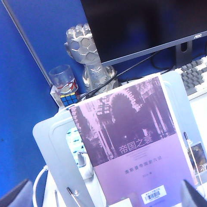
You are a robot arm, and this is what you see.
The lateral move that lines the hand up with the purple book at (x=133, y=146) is 2.2 cm to the right.
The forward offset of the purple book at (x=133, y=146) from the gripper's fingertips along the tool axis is 17.8 cm.
